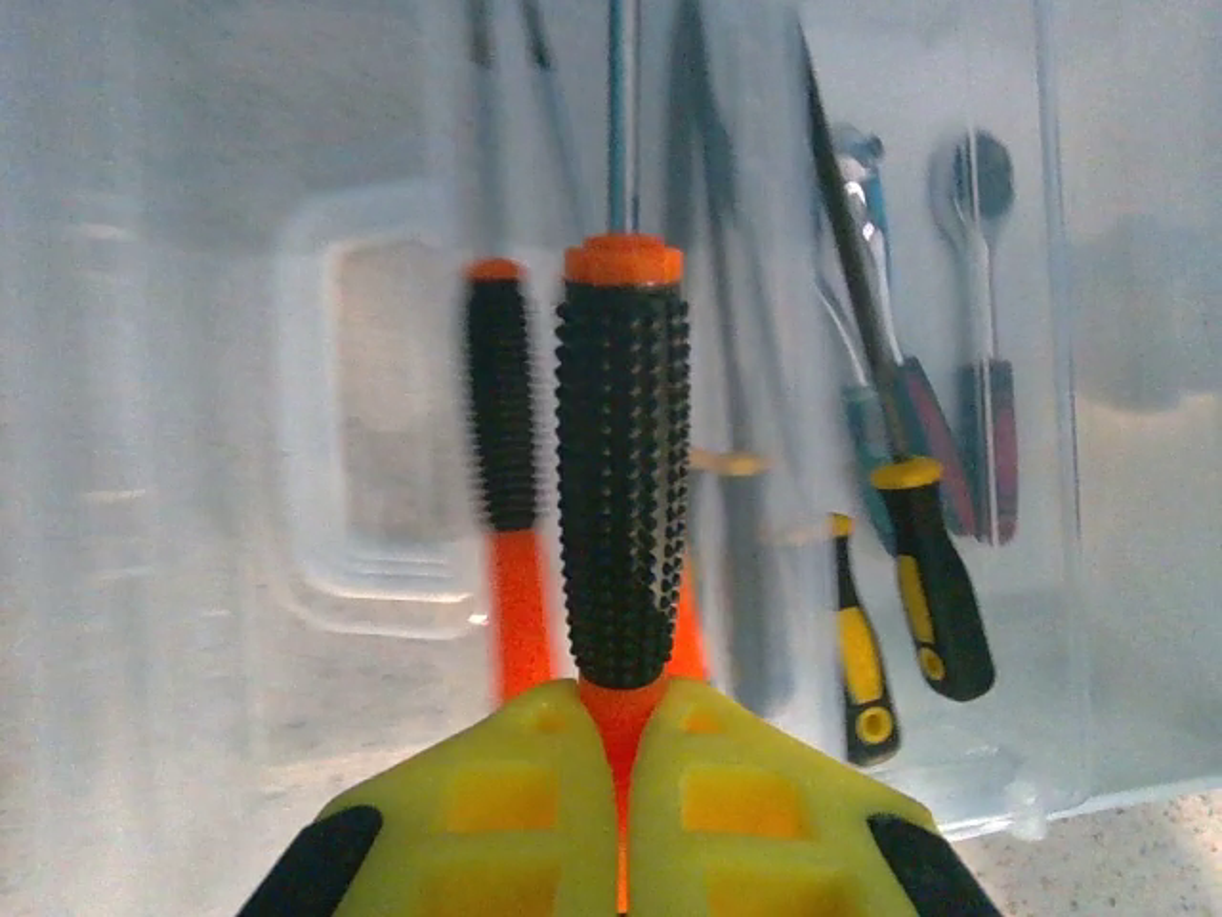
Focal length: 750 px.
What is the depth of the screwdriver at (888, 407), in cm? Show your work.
Physical size: about 15.5 cm
Endpoints: (806, 89), (965, 699)
Size in the image = sqrt((965 - 806)^2 + (699 - 89)^2) = 630 px
Distance from the camera = focal length * physical size / size in the image = 750 * 15.5 / 630 = 18.5 cm
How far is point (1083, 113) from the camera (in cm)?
29.3
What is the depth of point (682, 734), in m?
0.077
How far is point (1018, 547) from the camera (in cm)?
28.5
